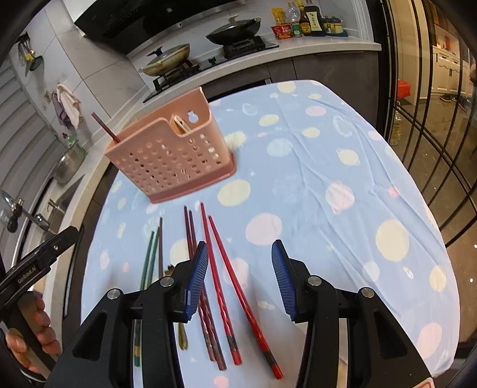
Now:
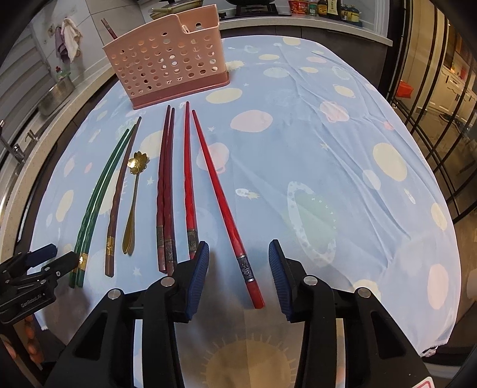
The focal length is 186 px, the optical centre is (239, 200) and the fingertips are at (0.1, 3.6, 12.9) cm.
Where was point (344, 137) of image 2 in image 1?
[348, 229]
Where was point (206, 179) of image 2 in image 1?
[234, 294]
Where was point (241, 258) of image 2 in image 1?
[266, 352]
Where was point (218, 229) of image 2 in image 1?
[248, 333]
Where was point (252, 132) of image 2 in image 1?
[266, 244]
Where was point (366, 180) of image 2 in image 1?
[365, 274]
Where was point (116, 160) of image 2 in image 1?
[151, 266]
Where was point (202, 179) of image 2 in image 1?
[231, 294]
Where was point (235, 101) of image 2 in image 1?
[245, 201]
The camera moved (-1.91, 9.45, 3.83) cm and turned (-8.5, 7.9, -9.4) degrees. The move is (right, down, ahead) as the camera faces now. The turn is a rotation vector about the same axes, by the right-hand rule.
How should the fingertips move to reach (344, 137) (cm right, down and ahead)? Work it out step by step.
Same point in image 1: (348, 229)
Lens distortion: too large to triangulate
Depth by eye: about 17.4 cm
Right of the camera: about 11.6 cm
Down from the camera: about -7.1 cm
From the fingertips = (right, down, depth) - fingertips = (11.6, -7.1, 17.4) - (0.1, 3.6, 12.9) = (11.5, -10.7, 4.5) cm
If I closed now, would that point be between the fingertips? no
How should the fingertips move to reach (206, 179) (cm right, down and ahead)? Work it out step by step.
Same point in image 1: (234, 294)
Lens distortion: too large to triangulate
Depth by eye: about 16.9 cm
Right of the camera = (x - centre x) * depth / focal length = (206 - 239) * 16.9 / 186 = -3.0 cm
Down from the camera = (y - centre y) * depth / focal length = (179 - 200) * 16.9 / 186 = -1.9 cm
From the fingertips = (right, down, depth) - fingertips = (-3.0, -1.9, 16.9) - (0.1, 3.6, 12.9) = (-3.1, -5.5, 4.0) cm
If I closed now, would that point be between the fingertips? no
